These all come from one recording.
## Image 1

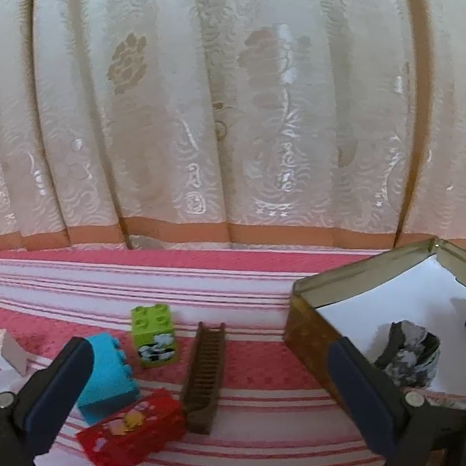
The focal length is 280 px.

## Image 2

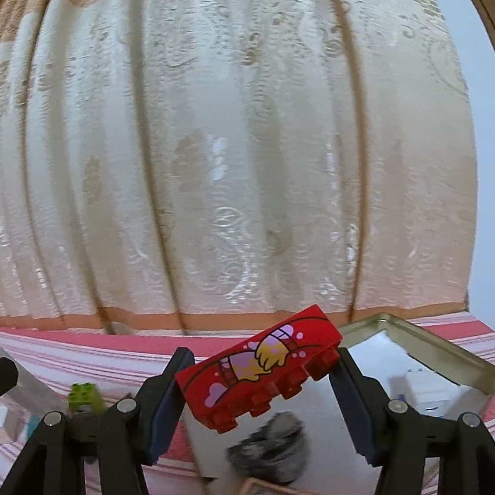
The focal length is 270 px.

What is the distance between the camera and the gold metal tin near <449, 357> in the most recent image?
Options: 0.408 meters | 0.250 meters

0.250 meters

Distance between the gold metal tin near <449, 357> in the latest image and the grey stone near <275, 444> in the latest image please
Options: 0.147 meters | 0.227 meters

0.227 meters

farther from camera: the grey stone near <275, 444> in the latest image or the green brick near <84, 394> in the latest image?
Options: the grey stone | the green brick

the green brick

